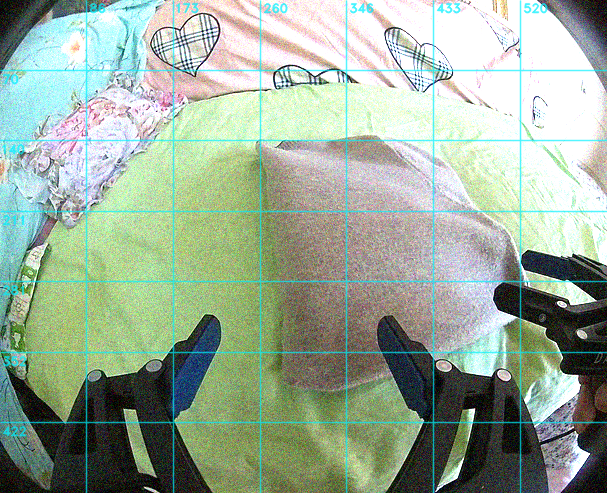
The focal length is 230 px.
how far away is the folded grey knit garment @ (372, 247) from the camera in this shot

0.160 m

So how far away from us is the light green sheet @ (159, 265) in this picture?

0.222 m

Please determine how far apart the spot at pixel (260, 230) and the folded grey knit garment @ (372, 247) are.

0.124 m

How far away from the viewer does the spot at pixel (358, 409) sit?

0.140 m

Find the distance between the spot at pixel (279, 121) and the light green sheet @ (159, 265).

0.337 m

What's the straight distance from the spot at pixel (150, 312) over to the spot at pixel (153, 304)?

0.009 m

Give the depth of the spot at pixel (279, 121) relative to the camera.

0.395 m

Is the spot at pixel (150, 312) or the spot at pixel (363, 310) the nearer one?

The spot at pixel (363, 310)

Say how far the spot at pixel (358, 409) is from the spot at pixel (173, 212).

0.300 m

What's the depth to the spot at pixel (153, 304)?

0.193 m

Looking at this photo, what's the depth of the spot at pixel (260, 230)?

0.242 m

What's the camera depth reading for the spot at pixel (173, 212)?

0.277 m

